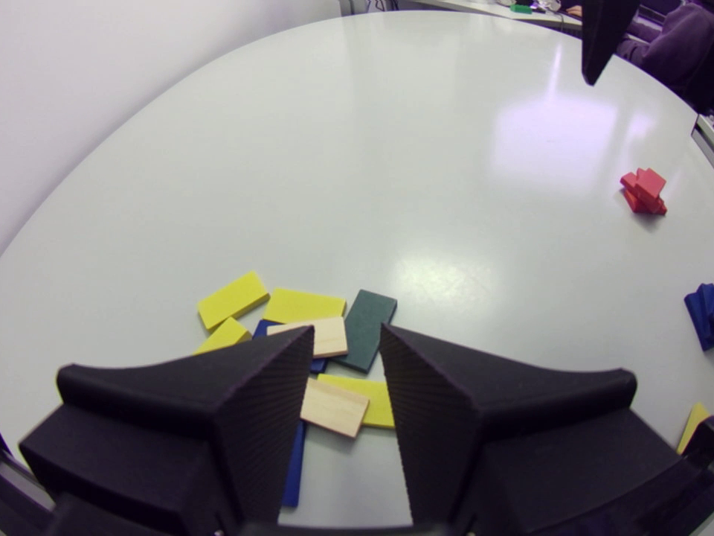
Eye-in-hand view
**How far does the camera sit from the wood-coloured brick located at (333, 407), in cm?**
roughly 14.3 cm

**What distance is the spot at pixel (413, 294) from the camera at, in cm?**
roughly 18.2 cm

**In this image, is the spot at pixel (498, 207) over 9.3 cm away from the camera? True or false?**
true

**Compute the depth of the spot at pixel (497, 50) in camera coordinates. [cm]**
roughly 43.6 cm

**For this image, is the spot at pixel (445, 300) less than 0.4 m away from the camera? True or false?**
true

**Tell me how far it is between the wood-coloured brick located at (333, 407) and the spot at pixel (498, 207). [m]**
roughly 0.166 m

